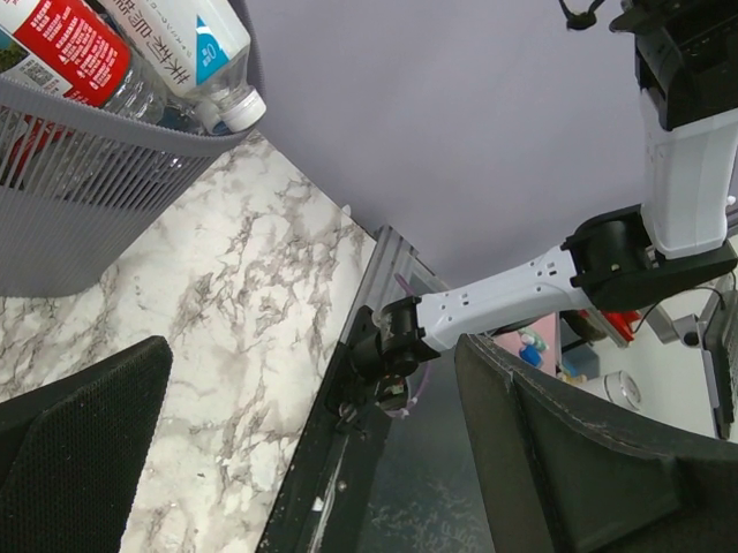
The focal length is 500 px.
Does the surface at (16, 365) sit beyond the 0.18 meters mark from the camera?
Yes.
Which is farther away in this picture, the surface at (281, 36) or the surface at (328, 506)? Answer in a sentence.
Given the surface at (281, 36) and the surface at (328, 506), the farther one from the lens is the surface at (281, 36).
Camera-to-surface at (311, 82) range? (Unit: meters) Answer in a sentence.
Looking through the camera, the surface at (311, 82) is about 0.805 meters away.
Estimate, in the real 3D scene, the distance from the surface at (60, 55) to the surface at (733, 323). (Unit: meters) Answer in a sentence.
A string stretched from the surface at (60, 55) to the surface at (733, 323) would measure 0.908 meters.
